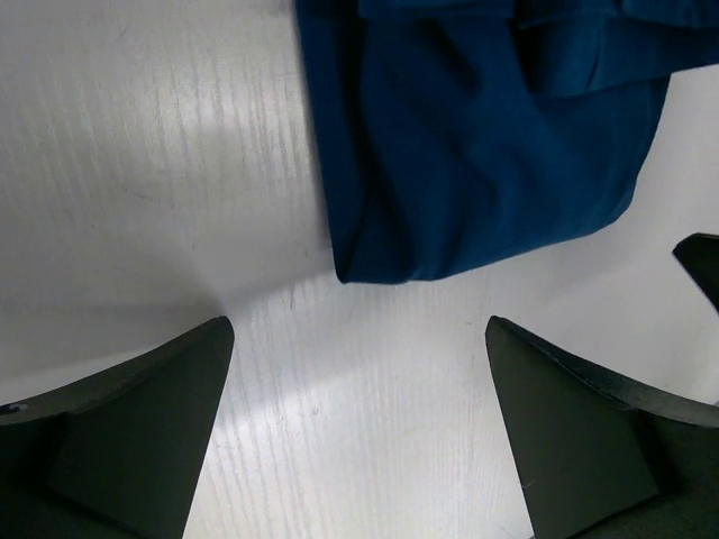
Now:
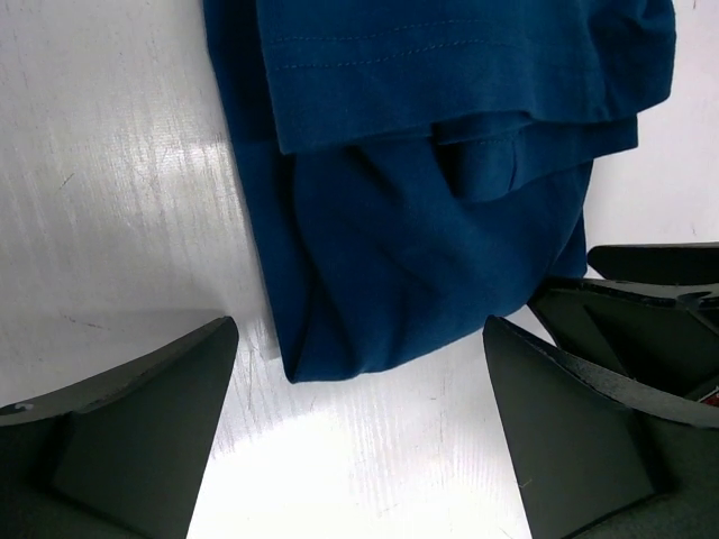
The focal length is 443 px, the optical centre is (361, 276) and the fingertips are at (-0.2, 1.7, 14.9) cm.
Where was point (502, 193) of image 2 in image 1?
[579, 92]
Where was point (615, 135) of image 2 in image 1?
[697, 47]
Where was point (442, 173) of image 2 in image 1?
[518, 64]
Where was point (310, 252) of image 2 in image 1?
[369, 143]
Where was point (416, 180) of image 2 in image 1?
[491, 67]
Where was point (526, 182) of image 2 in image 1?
[601, 87]
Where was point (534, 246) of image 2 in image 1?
[597, 161]
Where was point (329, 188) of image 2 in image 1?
[396, 71]
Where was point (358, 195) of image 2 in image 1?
[426, 81]
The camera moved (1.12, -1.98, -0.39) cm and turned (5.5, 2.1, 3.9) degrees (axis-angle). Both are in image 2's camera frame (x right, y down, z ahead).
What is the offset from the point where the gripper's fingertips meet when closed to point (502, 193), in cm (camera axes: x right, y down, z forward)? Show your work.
Same point in image 1: (579, 92)
Lens distortion: small
Corrected for the turn = (579, 92) rotated by (-5.5, -2.1, -3.9) degrees = (541, 130)
Parallax in y = 130 − 193 = -63 px
Pixels from centre = 130 − 276 = -146 px
Depth = (focal length × move down − pixels from centre × move ahead) ÷ parallax = (443 × (-1.98) − (-146) × (-0.39)) ÷ (-63) = (-877.14 − 56.94) ÷ (-63) = -934.08 ÷ (-63) = 14.8 cm
Right of the camera = (x − centre x) × depth ÷ focal length = (502 − 361) × 14.8 ÷ 443 = 4.7 cm
Down from the camera = (y − centre y) × depth ÷ focal length = (193 − 276) × 14.8 ÷ 443 = -2.8 cm
Offset = (right, down, depth) − fingertips = (4.7, -2.8, 14.8) − (-0.2, 1.7, 14.9) = (4.9, -4.5, -0.1) cm
Would the fingertips close on that exact spot? no
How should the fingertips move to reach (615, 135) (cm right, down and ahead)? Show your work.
Same point in image 1: (697, 47)
Lens distortion: small
Corrected for the turn = (697, 47) rotated by (-5.5, -2.1, -3.9) degrees = (644, 84)
Parallax in y = 84 − 135 = -51 px
Pixels from centre = 84 − 276 = -192 px
Depth = (focal length × move down − pixels from centre × move ahead) ÷ parallax = (443 × (-1.98) − (-192) × (-0.39)) ÷ (-51) = (-877.14 − 74.88) ÷ (-51) = -952.02 ÷ (-51) = 18.7 cm
Right of the camera ≈ 10.8 cm
Down from the camera ≈ -6.1 cm
Offset = (right, down, depth) − fingertips = (10.8, -6.1, 18.7) − (-0.2, 1.7, 14.9) = (11.0, -7.8, 3.8) cm
Would the fingertips close on that exact spot? no
